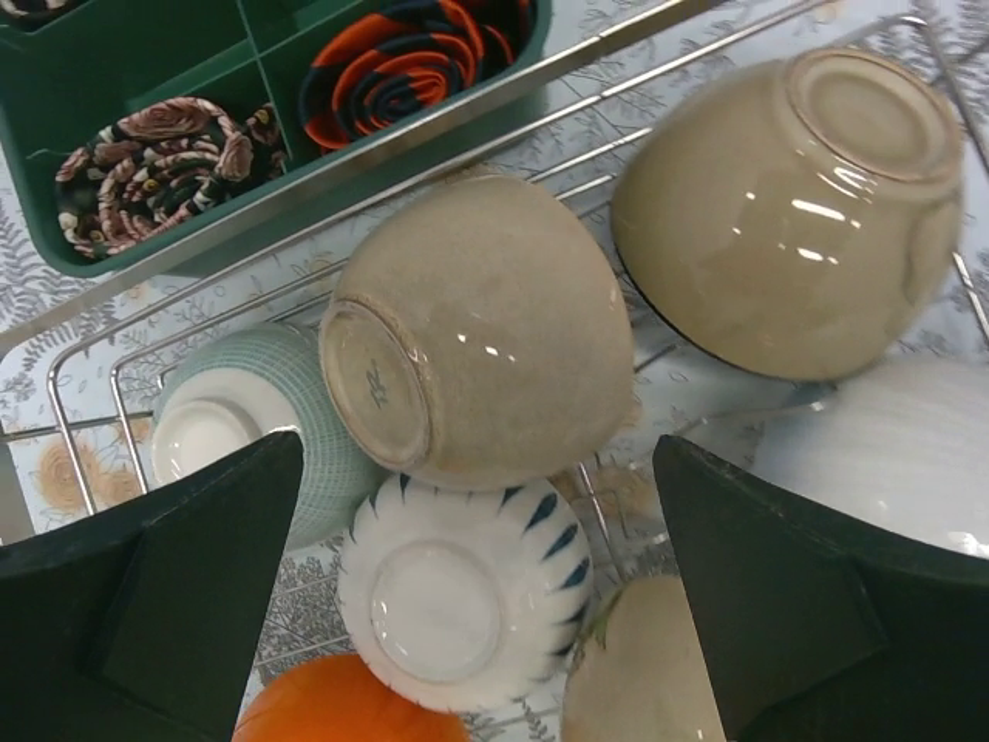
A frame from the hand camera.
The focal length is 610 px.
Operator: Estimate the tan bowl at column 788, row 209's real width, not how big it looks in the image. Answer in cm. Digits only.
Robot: 9.4
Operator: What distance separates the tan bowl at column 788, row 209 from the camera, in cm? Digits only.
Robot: 16.6
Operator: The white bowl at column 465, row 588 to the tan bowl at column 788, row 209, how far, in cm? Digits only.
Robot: 16.6
